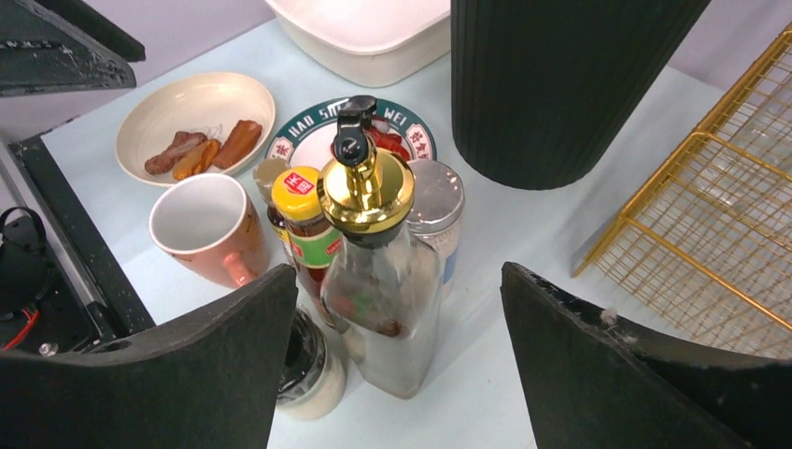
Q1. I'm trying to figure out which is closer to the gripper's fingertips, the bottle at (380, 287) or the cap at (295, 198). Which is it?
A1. bottle

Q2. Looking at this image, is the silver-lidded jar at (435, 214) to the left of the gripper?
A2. No

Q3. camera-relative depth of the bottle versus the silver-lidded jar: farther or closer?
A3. closer

